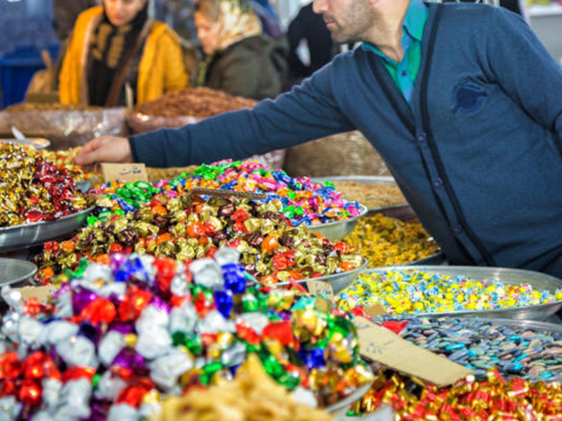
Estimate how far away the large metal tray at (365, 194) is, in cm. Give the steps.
Edge pixels: (314, 178), (414, 217)
True size ≈ 32.3 cm
Size in the image = √((414 - 314)² + (217 - 178)²) = 107 px
Focal length ≈ 960 px
Depth = focal length · true size / size in the image = 960 · 32.3 / 107 = 289.8 cm
